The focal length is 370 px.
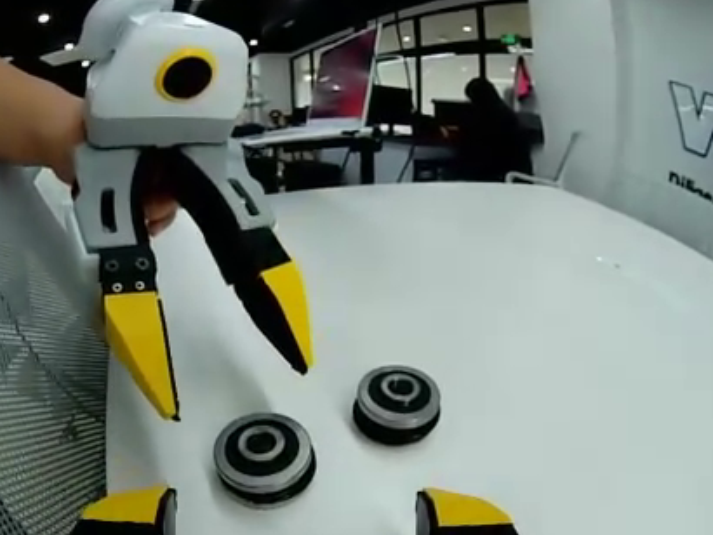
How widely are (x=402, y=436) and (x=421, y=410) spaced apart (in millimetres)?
15

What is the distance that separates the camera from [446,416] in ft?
0.59

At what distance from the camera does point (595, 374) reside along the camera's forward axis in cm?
21.8

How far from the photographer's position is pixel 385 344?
0.784ft

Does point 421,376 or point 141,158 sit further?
point 421,376

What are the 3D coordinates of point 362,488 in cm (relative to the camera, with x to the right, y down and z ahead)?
(0.6, 9.4, 13.7)

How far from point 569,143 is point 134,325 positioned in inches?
91.79

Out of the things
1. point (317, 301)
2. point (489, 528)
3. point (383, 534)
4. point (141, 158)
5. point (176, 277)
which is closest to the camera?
point (489, 528)

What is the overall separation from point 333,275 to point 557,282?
0.807 feet

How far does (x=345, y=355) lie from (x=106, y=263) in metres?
0.15

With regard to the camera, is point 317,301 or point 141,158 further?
point 317,301

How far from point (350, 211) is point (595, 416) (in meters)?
0.43

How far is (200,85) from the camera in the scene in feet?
0.45

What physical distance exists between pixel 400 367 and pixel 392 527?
0.282ft

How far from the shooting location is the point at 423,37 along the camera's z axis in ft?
10.65

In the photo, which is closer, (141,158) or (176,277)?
(141,158)

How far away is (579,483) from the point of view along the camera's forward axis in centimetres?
13.6

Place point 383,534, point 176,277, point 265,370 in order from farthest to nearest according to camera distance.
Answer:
point 176,277 → point 265,370 → point 383,534

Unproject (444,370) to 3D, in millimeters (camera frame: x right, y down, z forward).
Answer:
(56, 62, 217)

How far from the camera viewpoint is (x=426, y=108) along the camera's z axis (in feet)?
11.52

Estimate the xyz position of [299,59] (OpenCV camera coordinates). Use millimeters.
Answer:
(-672, -2963, 4566)

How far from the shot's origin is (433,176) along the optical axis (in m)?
2.02

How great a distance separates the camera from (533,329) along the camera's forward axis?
269mm
